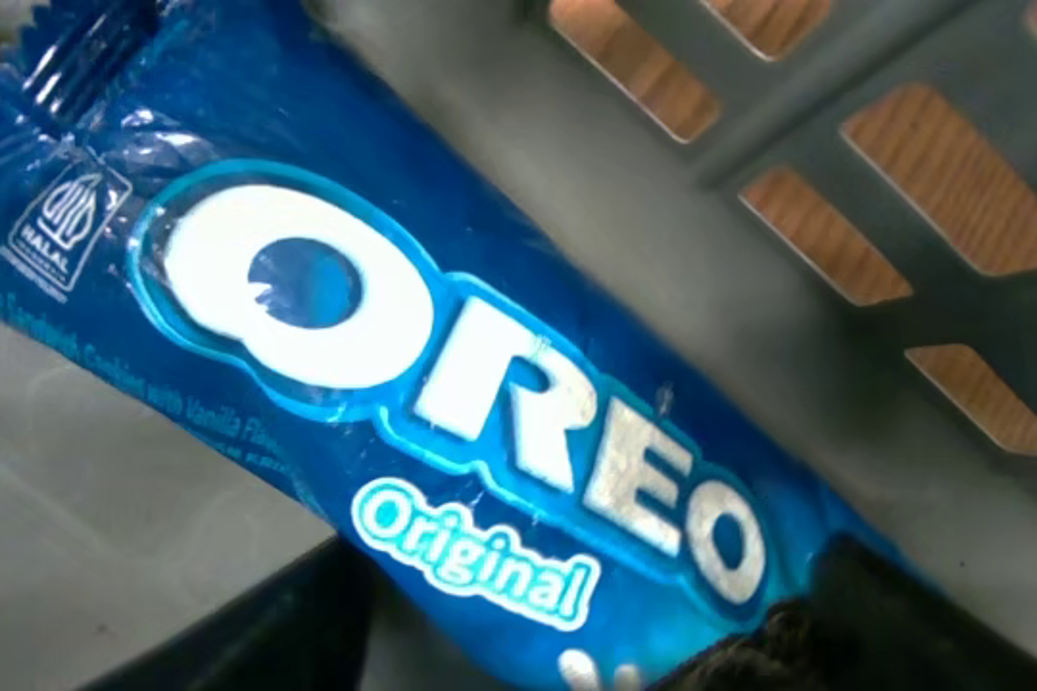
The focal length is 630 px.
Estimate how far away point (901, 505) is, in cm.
11.6
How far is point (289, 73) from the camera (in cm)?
8.0
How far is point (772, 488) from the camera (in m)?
0.09
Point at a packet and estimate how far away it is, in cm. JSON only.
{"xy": [244, 240], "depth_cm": 7.0}
